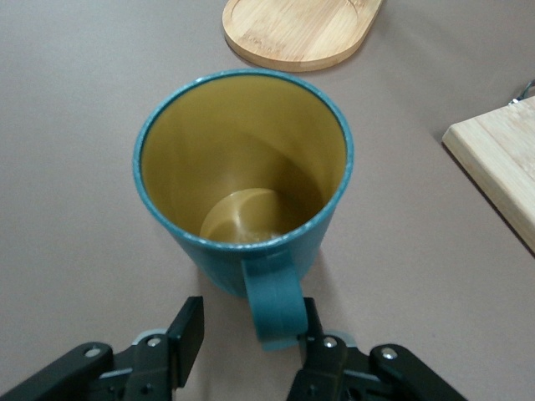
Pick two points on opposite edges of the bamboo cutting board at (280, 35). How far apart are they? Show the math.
Actual size ≈ 12.7 cm
Endpoints: (225, 35), (365, 35)
Size in the image = 365 − 225 = 140 px
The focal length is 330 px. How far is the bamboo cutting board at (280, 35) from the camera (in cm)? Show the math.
Distance from the camera = focal length × actual size ÷ size in the image = 330 × 12.7 ÷ 140 = 29.9 cm
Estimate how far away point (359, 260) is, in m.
0.200
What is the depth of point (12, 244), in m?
0.208
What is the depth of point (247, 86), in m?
0.141
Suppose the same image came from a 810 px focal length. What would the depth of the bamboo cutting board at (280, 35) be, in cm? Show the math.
Distance from the camera = focal length × actual size ÷ size in the image = 810 × 12.7 ÷ 140 = 73.5 cm
